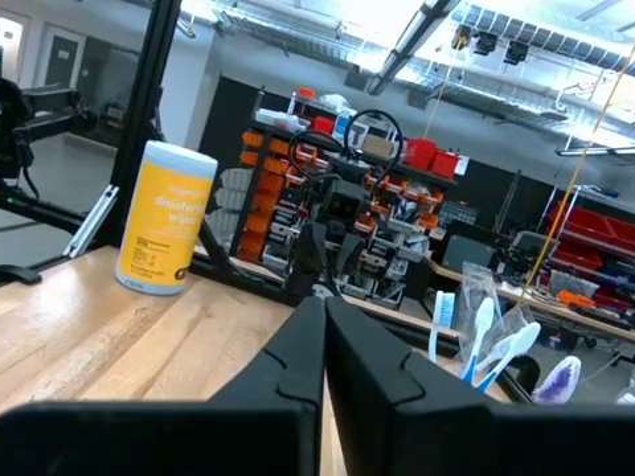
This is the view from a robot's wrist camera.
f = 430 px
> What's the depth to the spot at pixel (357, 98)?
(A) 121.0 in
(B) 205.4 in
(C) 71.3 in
(B)
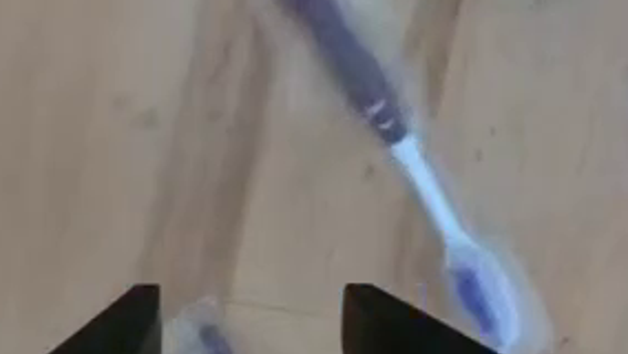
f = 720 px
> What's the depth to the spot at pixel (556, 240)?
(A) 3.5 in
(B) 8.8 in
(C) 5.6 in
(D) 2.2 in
(B)
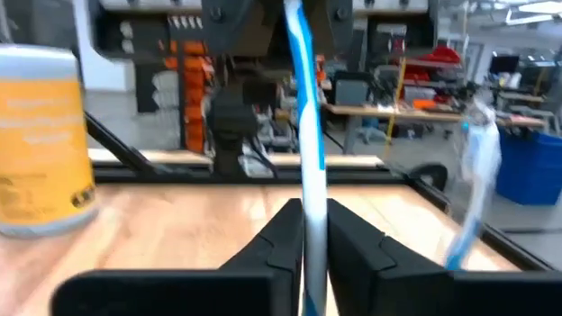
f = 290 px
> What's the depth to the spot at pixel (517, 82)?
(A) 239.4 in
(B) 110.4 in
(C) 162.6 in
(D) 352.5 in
(C)
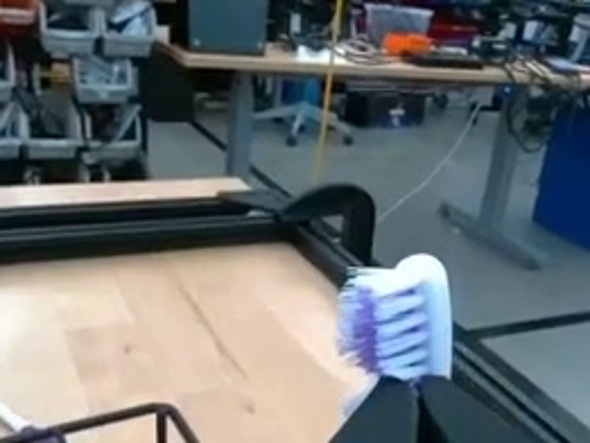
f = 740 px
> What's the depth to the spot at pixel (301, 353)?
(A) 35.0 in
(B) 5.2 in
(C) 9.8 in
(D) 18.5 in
(D)
